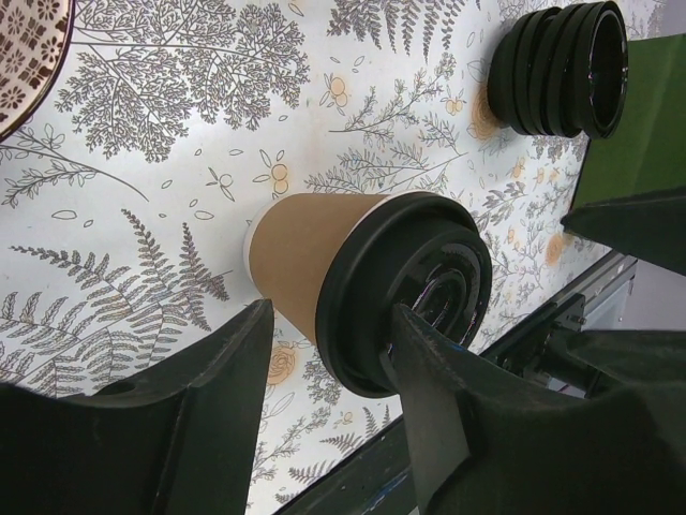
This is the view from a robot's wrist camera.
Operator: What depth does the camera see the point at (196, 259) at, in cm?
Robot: 21.4 centimetres
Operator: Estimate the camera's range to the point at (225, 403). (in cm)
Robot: 8.8 centimetres
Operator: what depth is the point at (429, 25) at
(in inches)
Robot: 10.7 inches
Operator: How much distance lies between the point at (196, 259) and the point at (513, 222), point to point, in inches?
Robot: 12.2 inches
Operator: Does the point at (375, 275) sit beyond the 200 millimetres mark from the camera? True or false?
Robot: False
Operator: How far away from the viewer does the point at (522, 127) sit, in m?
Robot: 0.320 metres
